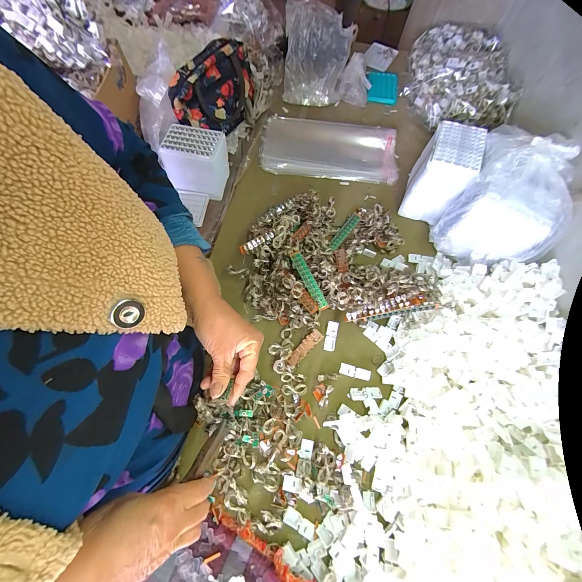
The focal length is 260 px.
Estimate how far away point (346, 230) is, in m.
0.579
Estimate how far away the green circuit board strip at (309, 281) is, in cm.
51.4
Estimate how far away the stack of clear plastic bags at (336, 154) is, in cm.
67.0
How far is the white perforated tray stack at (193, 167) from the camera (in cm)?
63.2
